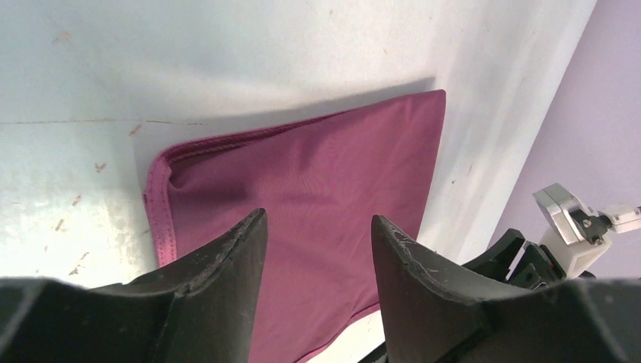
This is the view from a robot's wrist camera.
- would 2 in of forward travel leave the gripper short of the maroon napkin seen at (335, 169)
Write 1 for yes and 0 for no.
- 1
- Which side would I find the maroon napkin seen at (335, 169) on relative to my fingers, left or right?
- right
